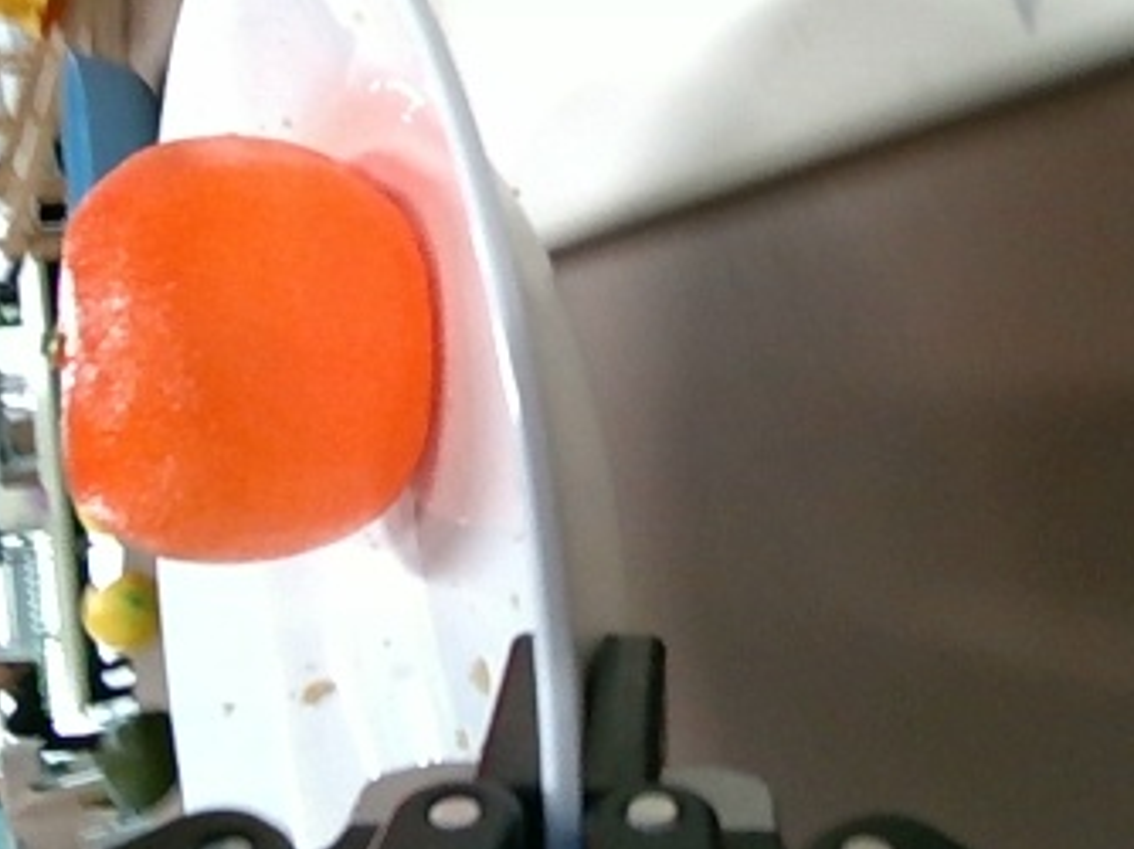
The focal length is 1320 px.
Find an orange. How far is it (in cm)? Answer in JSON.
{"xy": [252, 317], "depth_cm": 19.9}
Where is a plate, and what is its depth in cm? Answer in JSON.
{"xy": [337, 667], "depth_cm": 25.4}
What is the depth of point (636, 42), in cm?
30.1
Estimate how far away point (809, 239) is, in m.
0.258
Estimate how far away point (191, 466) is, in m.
0.196
